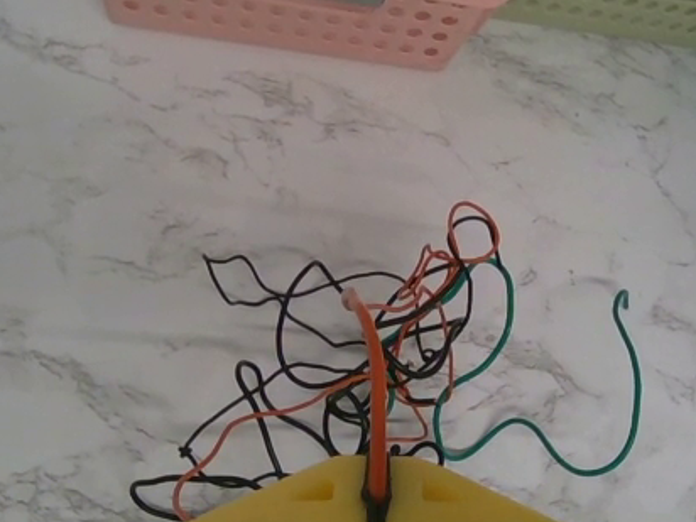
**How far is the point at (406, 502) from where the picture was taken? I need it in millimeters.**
76 millimeters.

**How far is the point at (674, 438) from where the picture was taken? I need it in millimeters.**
363 millimeters.

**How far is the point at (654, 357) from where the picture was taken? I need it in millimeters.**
376 millimeters.

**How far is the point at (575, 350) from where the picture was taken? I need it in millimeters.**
367 millimeters.

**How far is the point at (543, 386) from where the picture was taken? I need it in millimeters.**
356 millimeters.

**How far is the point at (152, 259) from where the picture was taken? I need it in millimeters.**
334 millimeters.

